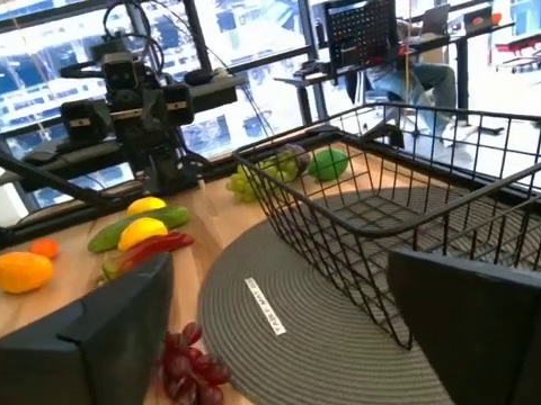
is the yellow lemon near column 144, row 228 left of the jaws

yes

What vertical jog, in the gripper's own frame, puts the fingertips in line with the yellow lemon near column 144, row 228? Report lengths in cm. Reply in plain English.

The gripper's vertical error to the yellow lemon near column 144, row 228, expressed in its own frame, is 16.2cm down.

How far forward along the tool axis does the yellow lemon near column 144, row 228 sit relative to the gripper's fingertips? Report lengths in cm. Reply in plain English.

The along-axis distance from the fingertips to the yellow lemon near column 144, row 228 works out to 38.0cm.

